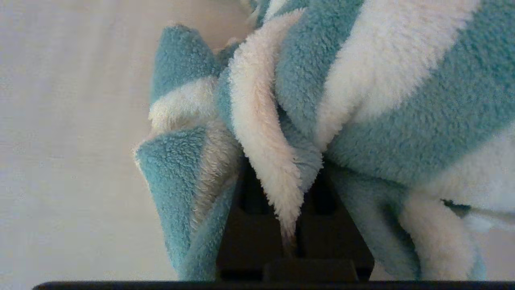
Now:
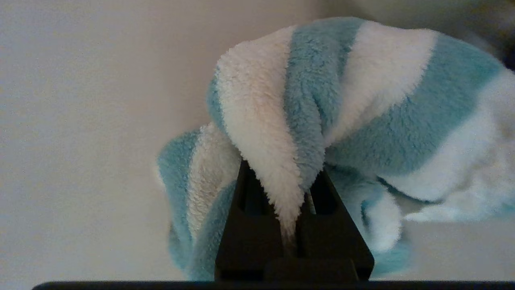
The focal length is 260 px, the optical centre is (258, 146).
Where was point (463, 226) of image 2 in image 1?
out of view
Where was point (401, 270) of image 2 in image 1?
out of view
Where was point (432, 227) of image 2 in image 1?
out of view
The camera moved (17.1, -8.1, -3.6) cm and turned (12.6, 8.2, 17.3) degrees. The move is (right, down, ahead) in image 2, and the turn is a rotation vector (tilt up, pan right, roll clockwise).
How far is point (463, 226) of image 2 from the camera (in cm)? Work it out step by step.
In image 1: out of view, so can't triangulate
Depth ≈ 21.6 cm
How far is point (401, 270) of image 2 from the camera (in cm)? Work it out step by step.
In image 1: out of view, so can't triangulate
Depth ≈ 19.8 cm
